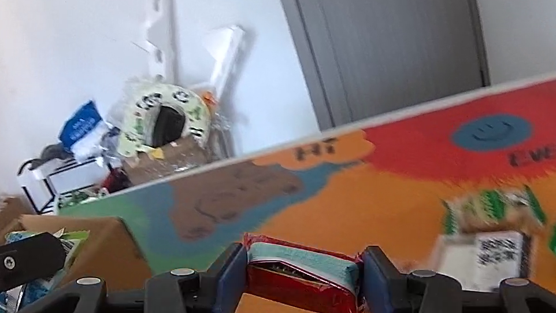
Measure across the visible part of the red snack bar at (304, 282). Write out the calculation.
Real span ≈ 1.9 cm
Edge pixels: (298, 308), (312, 248)
Span in the image = √((312 - 298)² + (308 - 248)²) = 62 px
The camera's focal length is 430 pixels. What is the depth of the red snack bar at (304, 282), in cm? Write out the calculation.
Distance = focal length × real span / span in the image = 430 × 1.9 / 62 = 13.2 cm
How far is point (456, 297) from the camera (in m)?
0.084
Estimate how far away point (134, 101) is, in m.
1.625
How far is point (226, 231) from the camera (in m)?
0.432
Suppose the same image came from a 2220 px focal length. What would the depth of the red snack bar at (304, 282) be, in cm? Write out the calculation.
Distance = focal length × real span / span in the image = 2220 × 1.9 / 62 = 68.0 cm
